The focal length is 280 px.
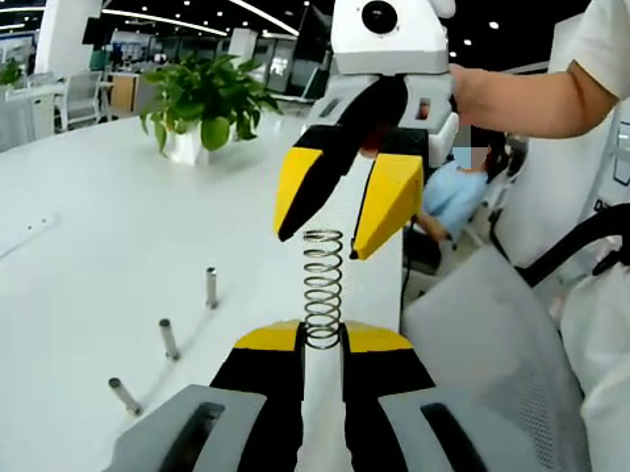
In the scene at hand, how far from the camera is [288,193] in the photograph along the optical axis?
126mm

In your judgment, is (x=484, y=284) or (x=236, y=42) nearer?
(x=484, y=284)

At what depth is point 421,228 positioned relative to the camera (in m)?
1.037

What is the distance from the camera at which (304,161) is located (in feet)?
0.427

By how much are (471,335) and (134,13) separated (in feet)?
23.568

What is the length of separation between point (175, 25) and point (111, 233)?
6.828 meters

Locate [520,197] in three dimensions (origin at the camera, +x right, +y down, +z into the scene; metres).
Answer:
(2.065, -0.318, 2.244)

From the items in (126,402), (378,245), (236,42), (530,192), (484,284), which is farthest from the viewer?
(236,42)

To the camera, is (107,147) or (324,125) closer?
(324,125)

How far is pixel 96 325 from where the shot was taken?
0.233 metres

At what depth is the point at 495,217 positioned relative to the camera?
2.749 metres

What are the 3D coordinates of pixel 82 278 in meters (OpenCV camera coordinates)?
(-0.309, 0.068, 0.274)

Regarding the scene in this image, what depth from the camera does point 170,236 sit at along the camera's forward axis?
0.410 metres

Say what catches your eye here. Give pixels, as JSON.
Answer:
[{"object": "spring", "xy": [324, 291]}]

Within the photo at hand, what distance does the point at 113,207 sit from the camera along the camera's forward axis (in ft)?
1.383

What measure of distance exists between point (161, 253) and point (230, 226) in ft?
0.464

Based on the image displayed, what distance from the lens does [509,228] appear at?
2418 mm

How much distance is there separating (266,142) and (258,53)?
17.668 ft
